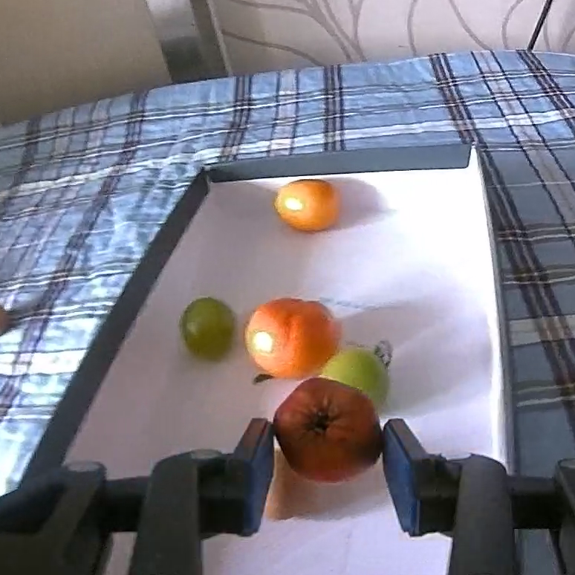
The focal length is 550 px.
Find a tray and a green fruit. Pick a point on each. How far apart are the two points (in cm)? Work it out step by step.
Tray: pixel (403, 271), depth ≈ 28.8 cm
Green fruit: pixel (205, 325), depth ≈ 25.7 cm
Difference across the image ≈ 10.1 cm
Depth difference = 28.8 - 25.7 = 3.1 cm
Total distance = √(difference across the image² + depth difference²) = √(10.1² + 3.1²) = 10.6 cm
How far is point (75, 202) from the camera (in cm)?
43.1
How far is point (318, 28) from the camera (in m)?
0.61
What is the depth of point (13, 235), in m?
0.41
